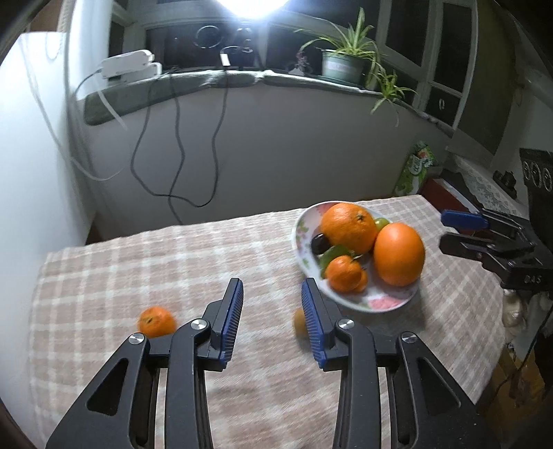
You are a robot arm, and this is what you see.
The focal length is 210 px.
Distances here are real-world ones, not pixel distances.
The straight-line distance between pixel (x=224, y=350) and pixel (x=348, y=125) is 688 millimetres.
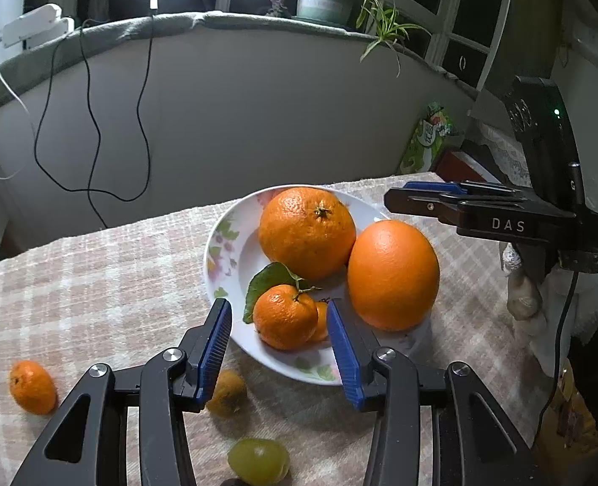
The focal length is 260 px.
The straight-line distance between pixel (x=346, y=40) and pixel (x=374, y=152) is 388 millimetres.
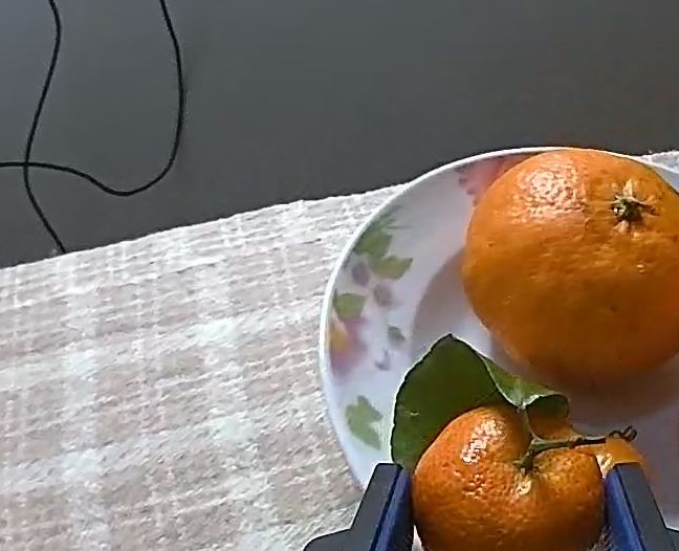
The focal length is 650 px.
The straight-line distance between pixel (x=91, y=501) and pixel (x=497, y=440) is 124 millimetres.
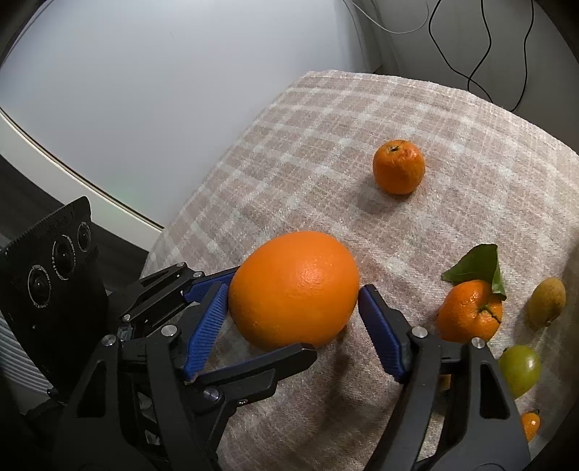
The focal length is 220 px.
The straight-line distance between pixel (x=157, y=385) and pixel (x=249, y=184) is 206 millimetres.
